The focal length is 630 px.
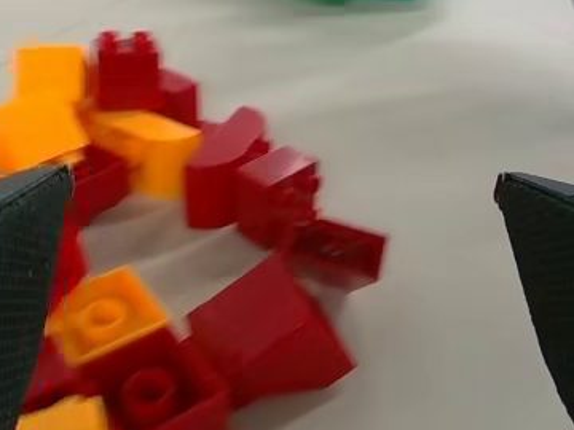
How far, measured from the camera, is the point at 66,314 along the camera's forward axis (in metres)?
0.185

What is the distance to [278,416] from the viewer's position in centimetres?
18.3

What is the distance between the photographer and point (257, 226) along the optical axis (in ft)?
0.795

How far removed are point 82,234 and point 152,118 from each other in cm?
6.2

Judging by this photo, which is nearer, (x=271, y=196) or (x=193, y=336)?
(x=193, y=336)

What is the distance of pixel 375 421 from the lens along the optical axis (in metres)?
0.184

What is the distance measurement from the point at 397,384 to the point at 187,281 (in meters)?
0.082

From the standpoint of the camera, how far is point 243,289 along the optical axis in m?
0.192

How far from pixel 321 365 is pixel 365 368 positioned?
2.1cm

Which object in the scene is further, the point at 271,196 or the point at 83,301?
the point at 271,196

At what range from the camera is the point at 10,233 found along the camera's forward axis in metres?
0.075

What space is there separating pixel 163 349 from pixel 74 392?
0.086 ft

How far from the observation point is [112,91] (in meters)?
0.271

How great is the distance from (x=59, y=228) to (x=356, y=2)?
0.499m

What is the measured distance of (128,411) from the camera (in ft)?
0.520

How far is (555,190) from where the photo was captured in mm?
92

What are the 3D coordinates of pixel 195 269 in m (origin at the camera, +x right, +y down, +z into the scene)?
(-0.035, 0.020, 0.236)

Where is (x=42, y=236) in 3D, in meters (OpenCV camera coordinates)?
(-0.034, 0.003, 0.086)

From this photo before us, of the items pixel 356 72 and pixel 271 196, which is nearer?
pixel 271 196

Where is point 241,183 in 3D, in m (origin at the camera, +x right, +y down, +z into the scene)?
(-0.018, -0.012, 0.239)

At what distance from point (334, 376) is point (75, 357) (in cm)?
7.4

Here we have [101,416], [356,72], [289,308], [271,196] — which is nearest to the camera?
[101,416]

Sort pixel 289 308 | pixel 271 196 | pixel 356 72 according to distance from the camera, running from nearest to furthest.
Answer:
pixel 289 308, pixel 271 196, pixel 356 72
